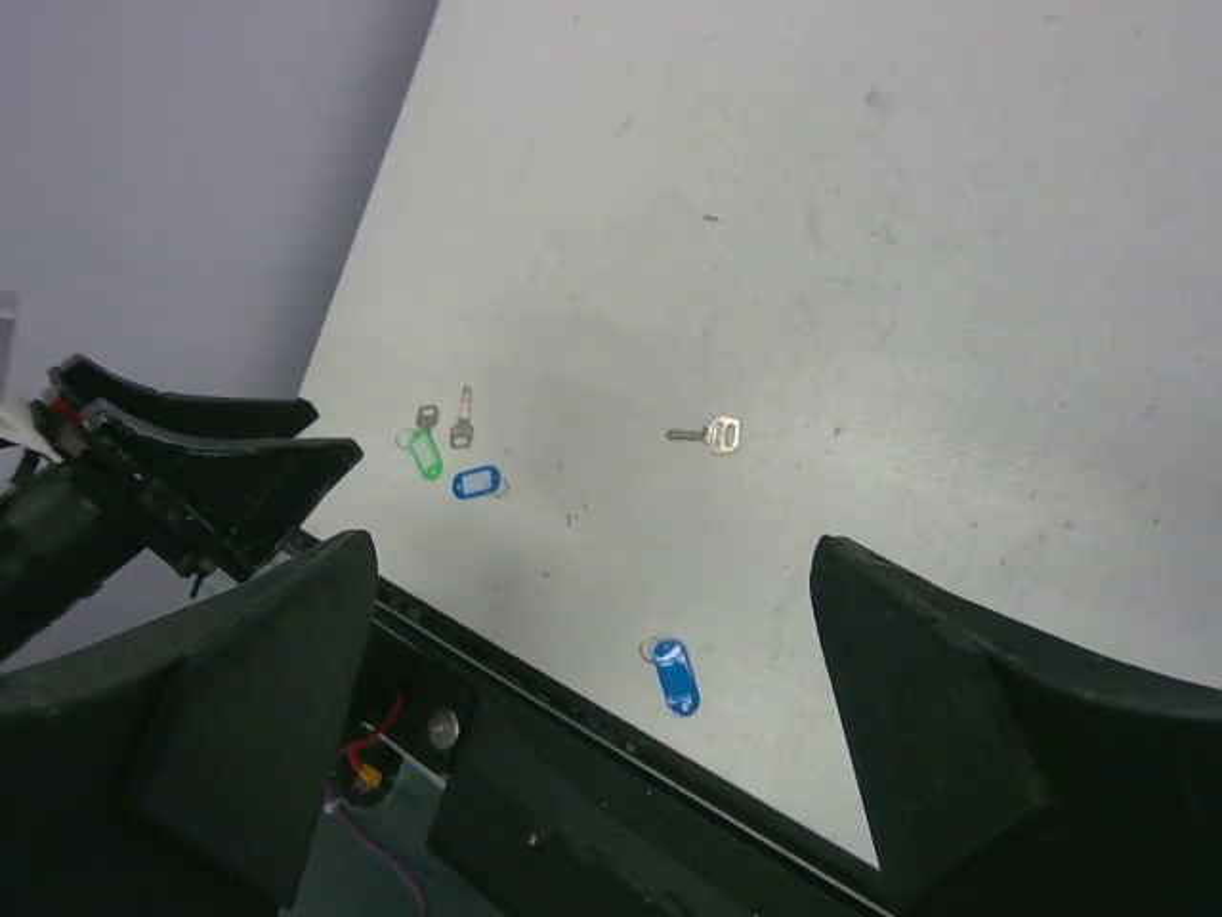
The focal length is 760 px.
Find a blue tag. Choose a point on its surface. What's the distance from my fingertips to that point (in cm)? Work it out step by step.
Where the fingertips would meet: at (592, 550), depth ≈ 14.9 cm
Blue tag: at (673, 663), depth ≈ 48.2 cm
Ahead = object depth − fingertip depth = 48.2 − 14.9 = 33.3 cm
Right of the fingertips ≈ 4.5 cm
Down from the fingertips ≈ 11.5 cm
Straight-line distance = √(ahead² + right² + down²) = √(33.3² + 4.5² + 11.5²) = 35.5 cm
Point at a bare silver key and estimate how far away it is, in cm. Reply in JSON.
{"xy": [461, 434], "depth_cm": 62.2}
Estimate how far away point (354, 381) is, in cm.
71.0
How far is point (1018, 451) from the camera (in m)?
0.40
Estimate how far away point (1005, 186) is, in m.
0.43
